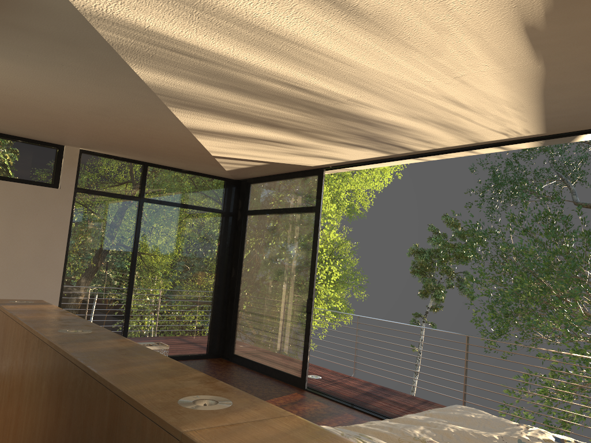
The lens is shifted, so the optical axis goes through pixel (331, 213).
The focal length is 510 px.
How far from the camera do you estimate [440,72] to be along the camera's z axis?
2.01 meters

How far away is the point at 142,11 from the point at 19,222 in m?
5.01

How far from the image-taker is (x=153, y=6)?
1.30 m

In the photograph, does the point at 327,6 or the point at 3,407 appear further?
the point at 3,407

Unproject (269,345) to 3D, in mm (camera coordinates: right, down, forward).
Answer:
(-758, 1612, 6227)

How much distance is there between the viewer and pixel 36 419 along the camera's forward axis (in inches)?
80.0

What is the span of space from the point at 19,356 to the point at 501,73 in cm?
251

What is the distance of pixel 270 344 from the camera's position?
6.21 m

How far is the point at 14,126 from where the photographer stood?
446cm

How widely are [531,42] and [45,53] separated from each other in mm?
1674

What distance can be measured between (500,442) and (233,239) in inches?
209

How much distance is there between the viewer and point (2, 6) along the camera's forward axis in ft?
4.50

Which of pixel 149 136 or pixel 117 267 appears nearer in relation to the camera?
pixel 149 136

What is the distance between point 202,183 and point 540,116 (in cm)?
490

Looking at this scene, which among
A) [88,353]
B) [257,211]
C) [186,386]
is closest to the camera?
[186,386]

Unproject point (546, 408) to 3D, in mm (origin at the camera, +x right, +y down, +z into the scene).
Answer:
(3373, 3043, 7986)

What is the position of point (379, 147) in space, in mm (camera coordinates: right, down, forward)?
(401, -552, 4234)

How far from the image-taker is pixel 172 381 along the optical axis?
5.04ft

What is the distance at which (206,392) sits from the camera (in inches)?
56.8

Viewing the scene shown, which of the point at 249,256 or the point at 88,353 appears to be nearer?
the point at 88,353

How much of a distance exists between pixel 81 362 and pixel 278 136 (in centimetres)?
213

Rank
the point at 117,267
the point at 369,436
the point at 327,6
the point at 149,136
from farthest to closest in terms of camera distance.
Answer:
the point at 117,267 > the point at 149,136 > the point at 369,436 > the point at 327,6

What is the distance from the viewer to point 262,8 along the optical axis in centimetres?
134
